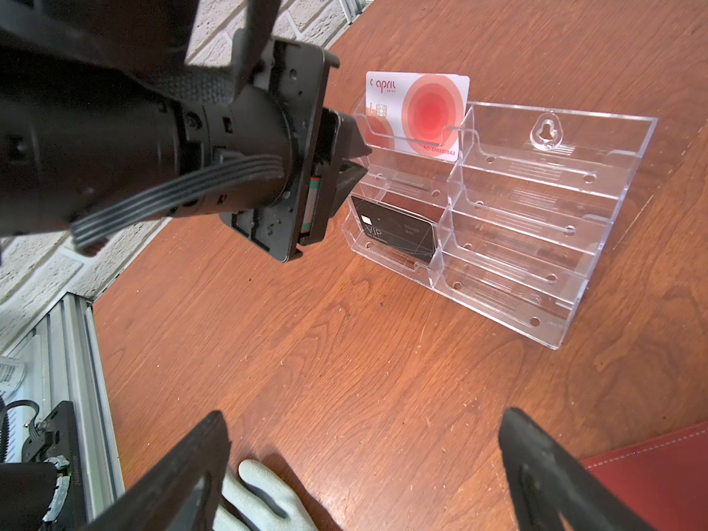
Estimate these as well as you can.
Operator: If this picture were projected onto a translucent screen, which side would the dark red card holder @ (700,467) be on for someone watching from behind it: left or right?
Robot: left
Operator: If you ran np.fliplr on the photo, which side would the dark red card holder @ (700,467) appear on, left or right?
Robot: left
